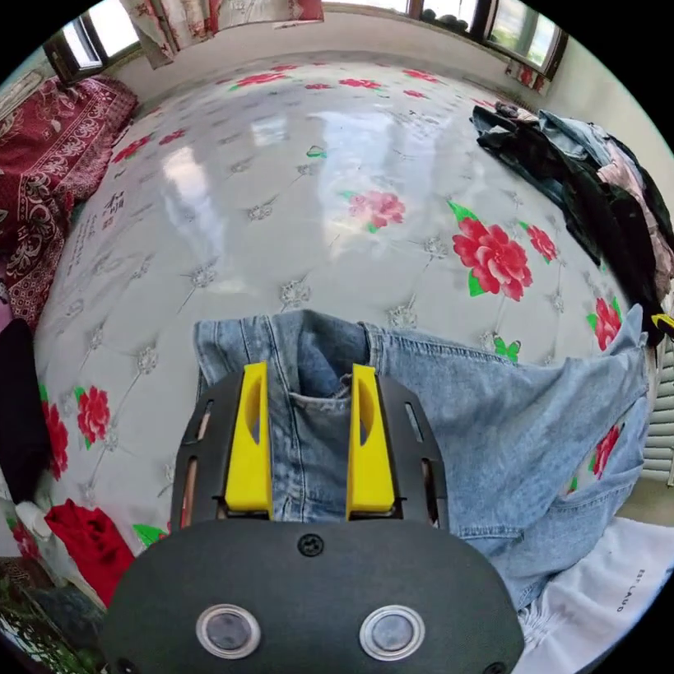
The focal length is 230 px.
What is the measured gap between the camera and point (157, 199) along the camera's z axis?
27.0 cm

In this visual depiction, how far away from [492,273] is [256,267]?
0.282m

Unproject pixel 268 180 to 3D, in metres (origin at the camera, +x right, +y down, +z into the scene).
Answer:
(-0.090, -0.224, 0.281)

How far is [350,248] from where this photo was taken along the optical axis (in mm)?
248

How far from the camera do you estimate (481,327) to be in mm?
230

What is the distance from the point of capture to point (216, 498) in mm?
52

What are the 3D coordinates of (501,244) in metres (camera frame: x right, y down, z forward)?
(0.234, -0.136, 0.273)

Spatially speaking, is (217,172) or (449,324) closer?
(449,324)

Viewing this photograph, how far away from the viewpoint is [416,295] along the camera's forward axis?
0.235 m

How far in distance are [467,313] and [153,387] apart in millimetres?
342

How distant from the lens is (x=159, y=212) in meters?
0.260

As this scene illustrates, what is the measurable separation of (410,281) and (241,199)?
24.0 centimetres

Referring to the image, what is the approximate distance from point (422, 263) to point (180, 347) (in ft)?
0.900

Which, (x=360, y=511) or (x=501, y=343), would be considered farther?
(x=501, y=343)

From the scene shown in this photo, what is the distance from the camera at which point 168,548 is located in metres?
0.031

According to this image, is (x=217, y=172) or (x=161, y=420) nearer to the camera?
(x=161, y=420)

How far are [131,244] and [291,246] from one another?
0.820 feet

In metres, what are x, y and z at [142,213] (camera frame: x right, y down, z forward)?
(-0.302, -0.211, 0.261)

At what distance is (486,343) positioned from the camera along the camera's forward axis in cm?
22.4

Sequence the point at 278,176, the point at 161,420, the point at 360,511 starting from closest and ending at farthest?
the point at 360,511 → the point at 161,420 → the point at 278,176

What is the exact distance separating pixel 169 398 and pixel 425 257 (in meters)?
0.313

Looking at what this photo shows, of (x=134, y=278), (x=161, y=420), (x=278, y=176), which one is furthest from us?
(x=278, y=176)

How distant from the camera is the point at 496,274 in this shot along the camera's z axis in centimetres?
25.4
